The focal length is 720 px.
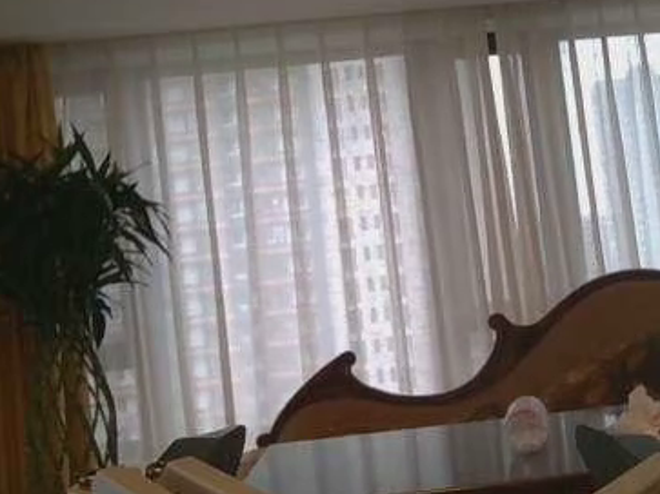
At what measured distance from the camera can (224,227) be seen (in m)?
3.160

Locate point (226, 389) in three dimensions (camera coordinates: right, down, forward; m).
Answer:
(-0.442, 0.615, 3.092)

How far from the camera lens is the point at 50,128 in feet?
10.174

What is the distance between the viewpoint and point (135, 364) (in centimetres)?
313.3

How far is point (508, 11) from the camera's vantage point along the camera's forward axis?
10.692 feet

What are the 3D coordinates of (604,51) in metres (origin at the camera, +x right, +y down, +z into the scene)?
(1.257, -0.895, 3.232)

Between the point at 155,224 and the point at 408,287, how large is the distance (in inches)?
44.51

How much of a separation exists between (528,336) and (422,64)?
54.01 inches

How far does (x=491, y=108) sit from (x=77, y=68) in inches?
72.64

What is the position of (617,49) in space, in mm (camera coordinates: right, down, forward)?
(1316, -904, 3231)

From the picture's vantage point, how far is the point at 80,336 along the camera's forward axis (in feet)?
7.915

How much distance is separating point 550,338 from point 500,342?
17.4 centimetres

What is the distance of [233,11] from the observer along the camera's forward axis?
114.12 inches

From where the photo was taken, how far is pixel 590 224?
3166mm

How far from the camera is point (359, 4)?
2942 millimetres

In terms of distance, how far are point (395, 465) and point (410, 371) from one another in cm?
213.8

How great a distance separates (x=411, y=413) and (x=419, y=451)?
1404 mm

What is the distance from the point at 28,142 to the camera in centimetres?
304.2
